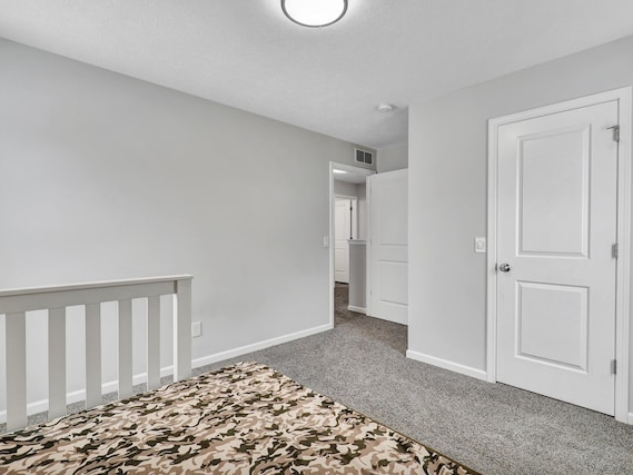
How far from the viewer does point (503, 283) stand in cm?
247

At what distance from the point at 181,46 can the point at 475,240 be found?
2.46 m

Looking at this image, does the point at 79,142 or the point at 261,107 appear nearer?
the point at 79,142

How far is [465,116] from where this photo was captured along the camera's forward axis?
8.77 feet

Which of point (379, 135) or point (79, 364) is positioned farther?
point (379, 135)

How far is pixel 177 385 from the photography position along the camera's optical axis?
155 cm

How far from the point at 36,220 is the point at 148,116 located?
3.47 feet

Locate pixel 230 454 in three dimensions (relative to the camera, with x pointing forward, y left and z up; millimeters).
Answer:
(1033, 258, -655)

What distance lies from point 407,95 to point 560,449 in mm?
2607

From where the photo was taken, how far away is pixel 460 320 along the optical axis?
2.72 metres

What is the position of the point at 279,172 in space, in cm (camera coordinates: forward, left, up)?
(351, 38, 67)

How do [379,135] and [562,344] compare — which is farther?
[379,135]

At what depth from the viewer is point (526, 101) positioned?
2.34 meters

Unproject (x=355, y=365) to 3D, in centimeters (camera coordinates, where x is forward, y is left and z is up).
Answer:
(292, -34, -111)

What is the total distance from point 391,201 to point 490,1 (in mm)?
2662

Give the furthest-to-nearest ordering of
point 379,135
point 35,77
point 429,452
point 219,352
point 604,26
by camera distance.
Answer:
point 379,135 → point 219,352 → point 35,77 → point 604,26 → point 429,452

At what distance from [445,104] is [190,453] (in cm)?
289

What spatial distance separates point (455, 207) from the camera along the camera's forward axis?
274 centimetres

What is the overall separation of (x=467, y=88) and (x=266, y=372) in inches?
100.0

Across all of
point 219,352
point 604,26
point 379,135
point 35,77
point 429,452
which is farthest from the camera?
point 379,135

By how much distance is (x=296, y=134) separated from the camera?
366 centimetres

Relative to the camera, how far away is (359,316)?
461 centimetres

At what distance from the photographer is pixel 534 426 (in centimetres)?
194
